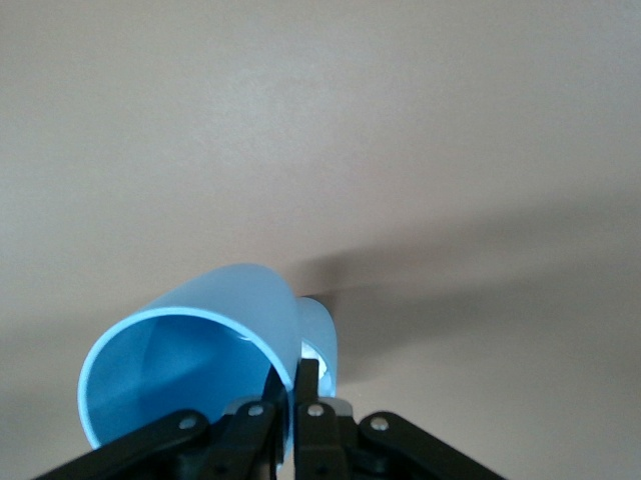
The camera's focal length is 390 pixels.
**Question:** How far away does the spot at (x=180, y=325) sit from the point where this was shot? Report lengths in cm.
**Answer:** 20.7 cm from the camera.

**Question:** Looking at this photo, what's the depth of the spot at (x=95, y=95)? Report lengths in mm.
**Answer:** It's 350 mm away.

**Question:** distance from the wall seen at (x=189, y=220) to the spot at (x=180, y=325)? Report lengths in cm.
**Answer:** Roughly 17.4 cm in a straight line.

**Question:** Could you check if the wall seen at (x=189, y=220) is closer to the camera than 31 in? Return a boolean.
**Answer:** True

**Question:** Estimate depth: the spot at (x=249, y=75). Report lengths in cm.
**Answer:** Looks like 33.0 cm.

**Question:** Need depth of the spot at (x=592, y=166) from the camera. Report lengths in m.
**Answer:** Somewhere near 0.310 m.

